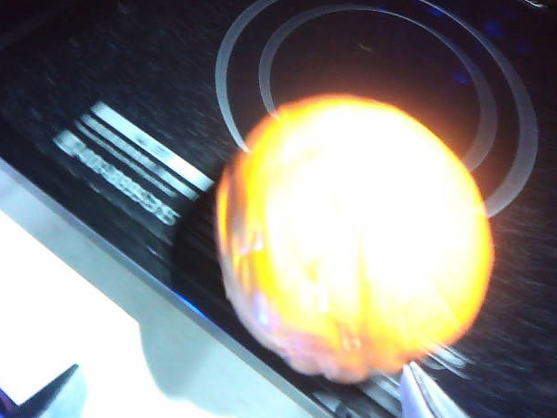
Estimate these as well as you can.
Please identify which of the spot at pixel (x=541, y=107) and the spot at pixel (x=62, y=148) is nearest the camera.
the spot at pixel (x=62, y=148)
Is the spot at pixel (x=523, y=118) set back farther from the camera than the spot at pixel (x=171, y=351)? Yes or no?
yes
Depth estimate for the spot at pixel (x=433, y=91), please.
22.6 cm
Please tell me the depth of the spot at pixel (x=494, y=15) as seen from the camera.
25.2 cm
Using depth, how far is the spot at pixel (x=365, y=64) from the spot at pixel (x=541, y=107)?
9.8 cm
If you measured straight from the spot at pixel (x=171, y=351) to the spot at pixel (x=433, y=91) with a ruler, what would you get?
18.6 cm
